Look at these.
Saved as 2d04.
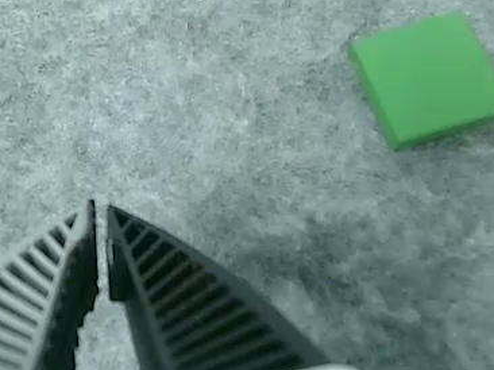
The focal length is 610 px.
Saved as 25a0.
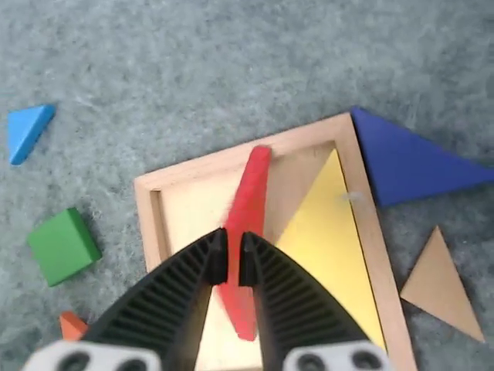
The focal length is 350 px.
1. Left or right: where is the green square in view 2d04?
right
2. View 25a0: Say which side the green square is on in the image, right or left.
left
